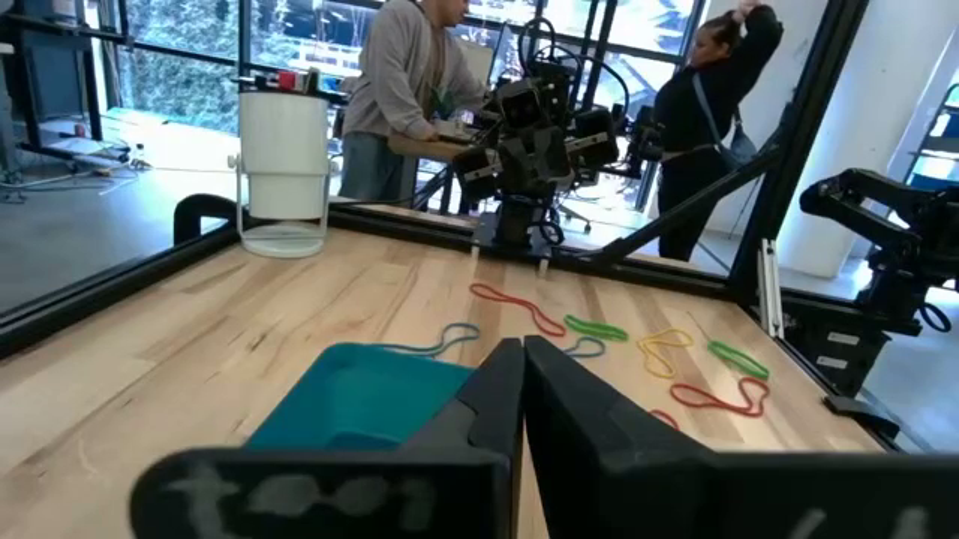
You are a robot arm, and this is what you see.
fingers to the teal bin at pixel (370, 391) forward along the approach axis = 7.7 in
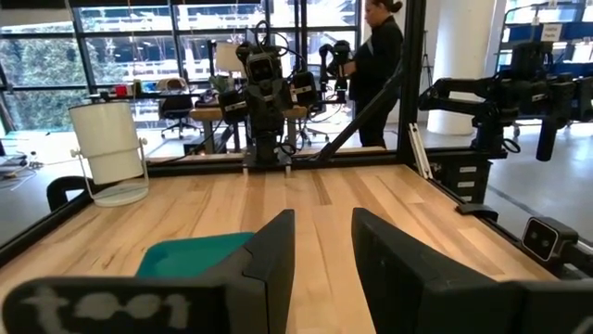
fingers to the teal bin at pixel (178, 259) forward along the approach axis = 7.6 in
